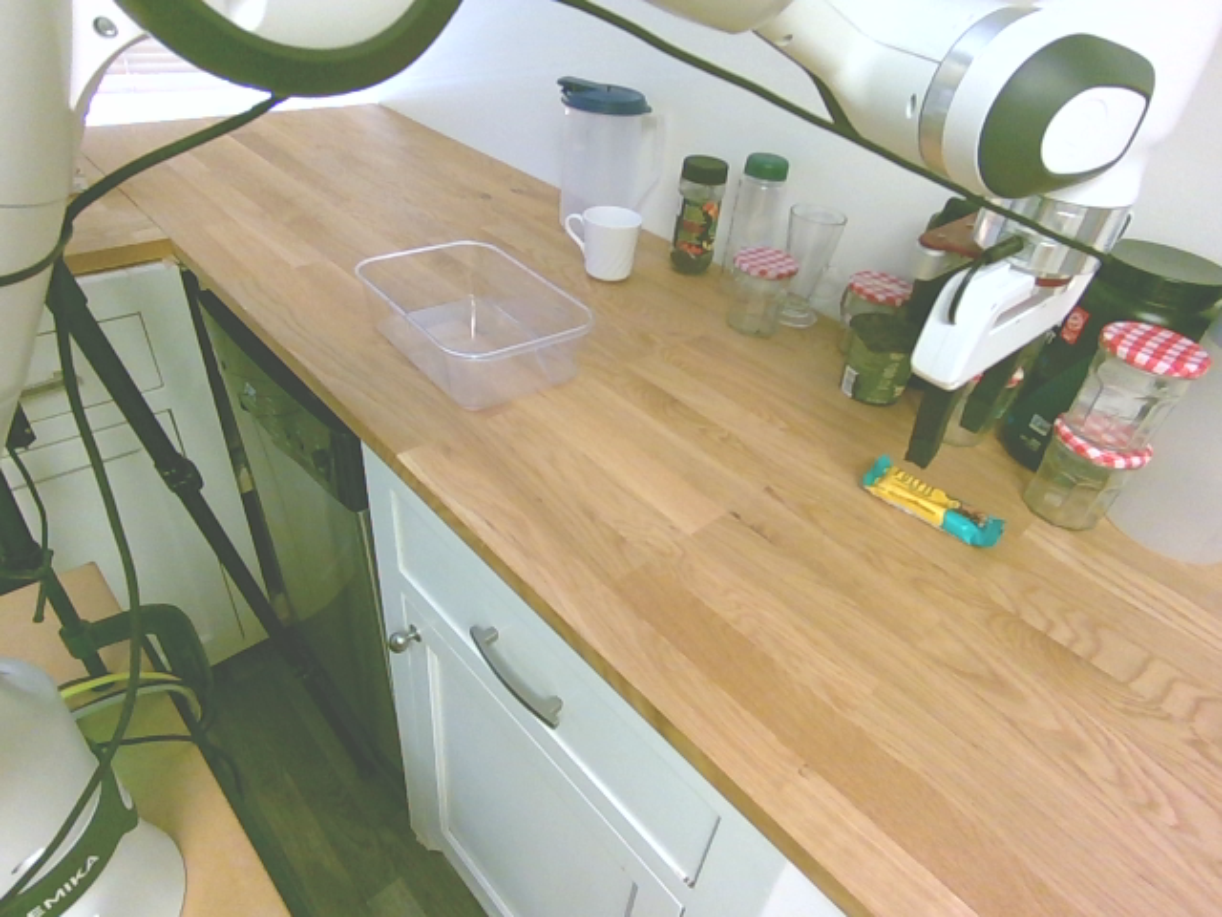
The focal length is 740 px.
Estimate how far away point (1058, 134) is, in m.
0.392
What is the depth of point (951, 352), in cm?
49.4
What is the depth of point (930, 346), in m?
0.504
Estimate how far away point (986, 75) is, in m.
0.393
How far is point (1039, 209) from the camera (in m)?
0.474
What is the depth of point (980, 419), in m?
0.642
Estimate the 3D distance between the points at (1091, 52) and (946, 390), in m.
0.232
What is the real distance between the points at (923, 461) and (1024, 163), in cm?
25.8
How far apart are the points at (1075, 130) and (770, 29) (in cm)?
17.4
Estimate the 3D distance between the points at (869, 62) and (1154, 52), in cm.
14.9
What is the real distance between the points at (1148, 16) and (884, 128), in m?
0.138
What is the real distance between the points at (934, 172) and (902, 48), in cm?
7.4
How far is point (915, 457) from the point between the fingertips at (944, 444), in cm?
4.9
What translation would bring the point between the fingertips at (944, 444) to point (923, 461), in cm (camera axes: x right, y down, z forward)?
-3.3, 1.5, -3.4
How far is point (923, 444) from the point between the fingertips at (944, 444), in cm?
5.6
